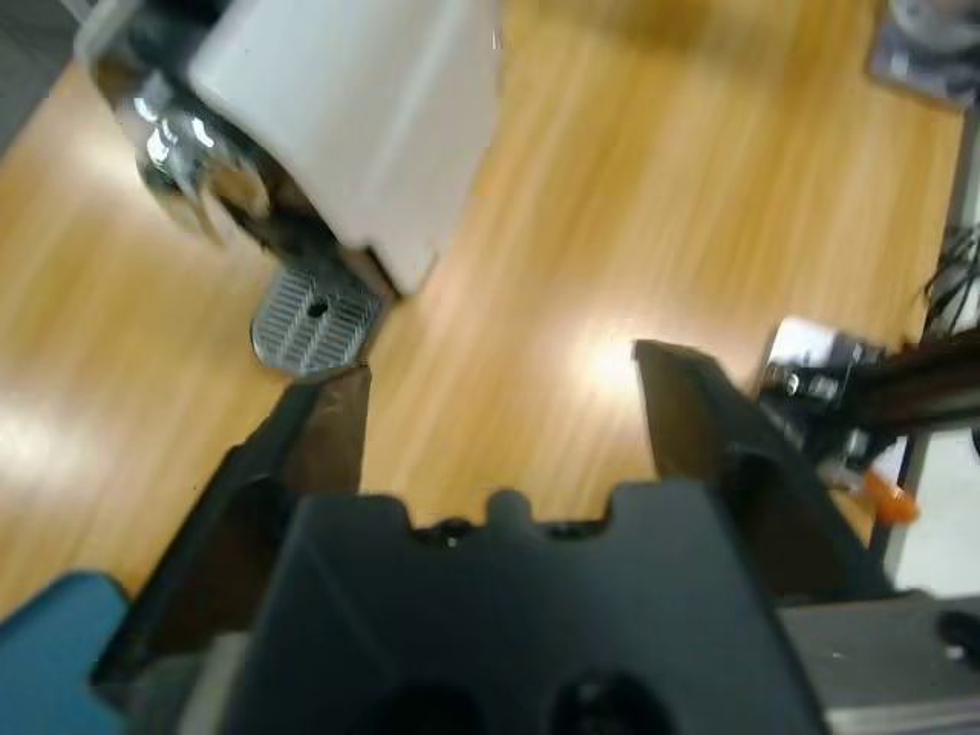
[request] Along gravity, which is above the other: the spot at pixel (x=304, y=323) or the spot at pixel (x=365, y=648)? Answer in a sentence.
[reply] It's the spot at pixel (x=365, y=648).
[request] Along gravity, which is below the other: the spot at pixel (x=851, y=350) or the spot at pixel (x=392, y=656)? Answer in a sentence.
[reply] The spot at pixel (x=851, y=350) is lower.
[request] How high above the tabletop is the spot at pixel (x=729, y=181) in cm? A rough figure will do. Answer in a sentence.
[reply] It's 0 cm up.
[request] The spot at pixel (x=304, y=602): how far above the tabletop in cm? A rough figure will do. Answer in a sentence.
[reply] Its height is 29 cm.
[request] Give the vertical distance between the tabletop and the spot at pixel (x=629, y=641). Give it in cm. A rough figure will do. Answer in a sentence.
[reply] Its height is 30 cm.
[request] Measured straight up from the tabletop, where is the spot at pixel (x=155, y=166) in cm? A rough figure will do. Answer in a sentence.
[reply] Its height is 19 cm.
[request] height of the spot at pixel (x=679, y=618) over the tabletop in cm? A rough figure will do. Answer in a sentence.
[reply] It's 30 cm up.
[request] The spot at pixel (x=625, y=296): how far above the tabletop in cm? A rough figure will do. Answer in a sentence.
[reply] Its height is 0 cm.
